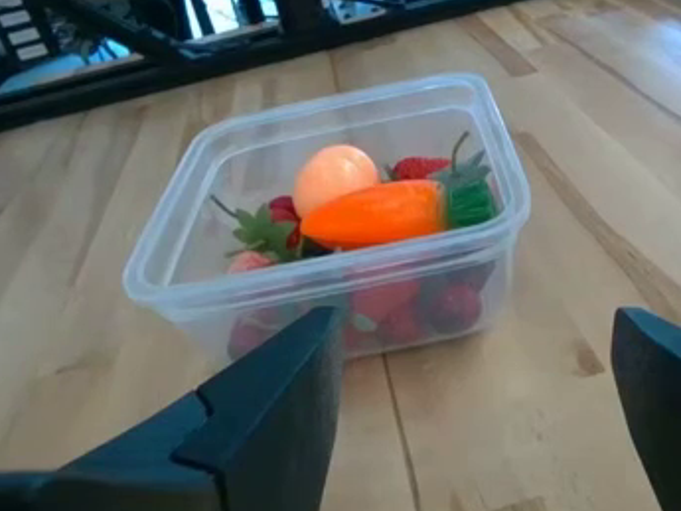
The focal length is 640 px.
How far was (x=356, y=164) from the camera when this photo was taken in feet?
1.00

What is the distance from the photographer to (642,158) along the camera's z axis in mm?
367

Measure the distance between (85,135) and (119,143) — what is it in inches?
2.56

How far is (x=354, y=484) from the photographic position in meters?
0.24

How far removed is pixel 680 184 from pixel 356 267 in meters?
0.21

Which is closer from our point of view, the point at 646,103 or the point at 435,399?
the point at 435,399

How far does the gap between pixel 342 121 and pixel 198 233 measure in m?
0.11

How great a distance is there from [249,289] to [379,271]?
48 millimetres

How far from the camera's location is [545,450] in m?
0.23

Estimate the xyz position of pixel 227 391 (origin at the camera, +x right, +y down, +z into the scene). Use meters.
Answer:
(-0.012, 0.015, 0.077)

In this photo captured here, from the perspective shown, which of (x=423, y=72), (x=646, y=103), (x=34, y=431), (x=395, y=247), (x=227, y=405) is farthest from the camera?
(x=423, y=72)

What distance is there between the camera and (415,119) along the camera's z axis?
1.201 feet

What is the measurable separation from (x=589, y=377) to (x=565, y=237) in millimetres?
99

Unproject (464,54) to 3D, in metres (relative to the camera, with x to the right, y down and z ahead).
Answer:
(0.117, -0.190, 0.589)

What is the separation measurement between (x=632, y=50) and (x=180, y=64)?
1.520 ft

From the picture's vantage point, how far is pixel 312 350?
0.293 ft

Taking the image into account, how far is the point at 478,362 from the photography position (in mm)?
274

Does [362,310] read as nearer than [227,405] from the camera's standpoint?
No

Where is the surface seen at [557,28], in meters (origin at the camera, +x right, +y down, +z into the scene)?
(0.207, -0.217, 0.583)

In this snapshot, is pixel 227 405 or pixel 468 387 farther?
pixel 468 387

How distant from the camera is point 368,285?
0.806 ft

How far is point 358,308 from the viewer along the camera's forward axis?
0.861 feet

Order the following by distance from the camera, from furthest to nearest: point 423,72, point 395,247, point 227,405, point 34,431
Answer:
point 423,72 → point 34,431 → point 395,247 → point 227,405
